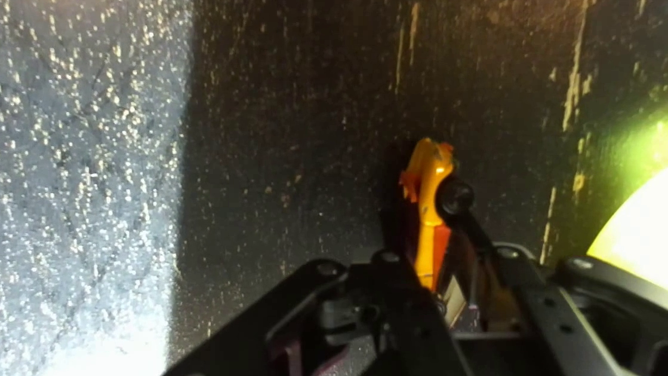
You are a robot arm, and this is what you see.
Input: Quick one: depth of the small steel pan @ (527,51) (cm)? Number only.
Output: Not in this picture.
Input: If I'm looking through this camera, how far away is the point at (576,196) (cm)? Number only.
Output: 19.5
Input: Check whether the distance from the camera to the point at (58,272) is below 7 cm. Write 1 for yes and 0 for no.
Output: 0
Input: Give a pixel on a dark table, and its distance along the optical axis in cm.
Output: (296,172), 17.8 cm
